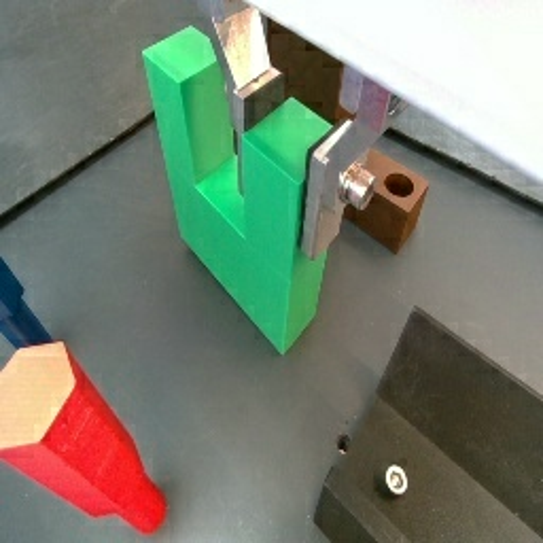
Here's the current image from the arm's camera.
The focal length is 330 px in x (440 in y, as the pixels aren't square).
how far away is pixel (98, 505) from the camera in this shot 109 millimeters
how far away is pixel (206, 514) from the camera in this shot 157 millimeters
how far away is pixel (298, 232) from the camera in this shot 142 millimeters
how far away is pixel (344, 181) from the camera in this shot 122 millimeters
how far away is pixel (81, 68) from the camera in this shot 288 millimeters
how far away is pixel (206, 340) from the camera in this shot 204 millimeters
dist pixel (465, 274) to pixel (298, 232)? 145 millimeters
If I'm looking through this camera, how far away is pixel (465, 274)? 222 millimeters
